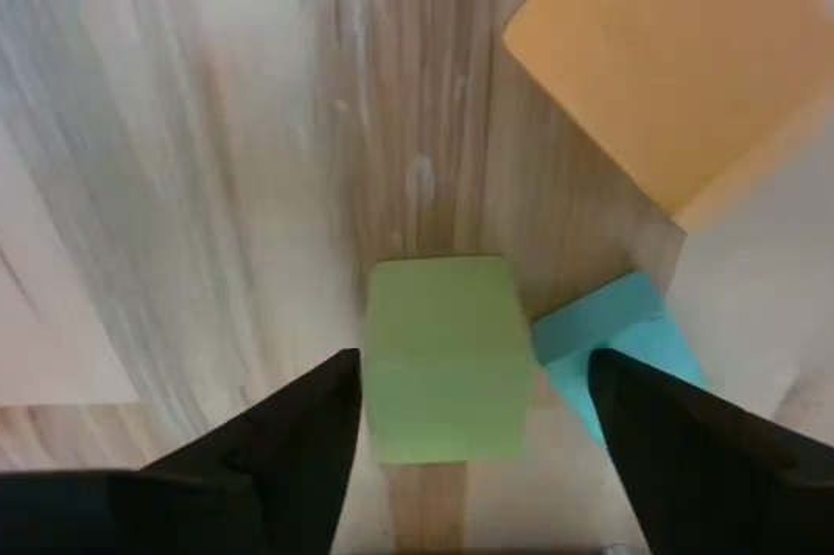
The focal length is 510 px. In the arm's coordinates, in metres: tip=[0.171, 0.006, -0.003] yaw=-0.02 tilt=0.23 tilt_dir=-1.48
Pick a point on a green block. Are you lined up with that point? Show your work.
Green block: pixel (445, 358)
Spot straight below the gripper: (477, 373)
Error right in the picture ≈ -0.008 m
Error up in the picture ≈ 0.023 m
Picture right, in the arm's axes = (cos(yaw), sin(yaw)) = (cos(-0.02), sin(-0.02)) = (1.000, -0.020)
Picture up, in the arm's axes = (-sin(yaw), cos(yaw)) = (0.020, 1.000)
Move = error right * picture right + error up * picture up = -0.008 * (1.000, -0.020) + 0.023 * (0.020, 1.000) = (-0.008, 0.023) m
Goal = tip + move = (0.171, 0.006) + (-0.008, 0.023) = (0.163, 0.029) m
Length of the move = sqrt((-0.008)^2 + 0.023^2) = 0.024 m
Lined up (within 0.02 m)? 0.024 >= 0.02, so no
